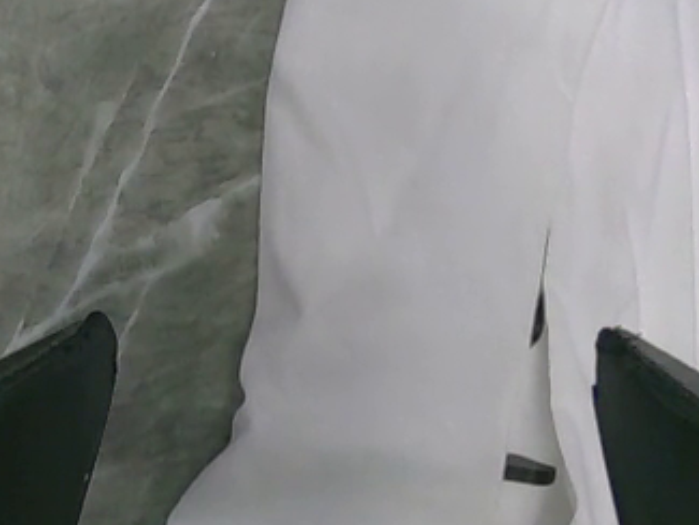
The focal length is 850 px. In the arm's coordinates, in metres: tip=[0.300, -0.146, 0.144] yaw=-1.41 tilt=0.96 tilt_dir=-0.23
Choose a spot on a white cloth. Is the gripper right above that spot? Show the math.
White cloth: pixel (523, 72)
Where the gripper would land: (168, 288)
Offset right in the image ≈ 0.130 m
Offset up in the image ≈ 0.079 m
Image right, in the arm's axes = (cos(yaw), sin(yaw)) = (cos(-1.41), sin(-1.41)) = (0.160, -0.987)
Image up, in the arm's axes = (-sin(yaw), cos(yaw)) = (0.987, 0.160)
Move = offset right × image right + offset up × image up = 0.130 × (0.160, -0.987) + 0.079 × (0.987, 0.160) = (0.099, -0.116) m
Goal = tip + move = (0.300, -0.146) + (0.099, -0.116) = (0.399, -0.262) m
Distance to move = √(0.099² + (-0.116)²) = 0.153 m
Lined up (within 0.02 m)? 0.153 ≥ 0.02, so no
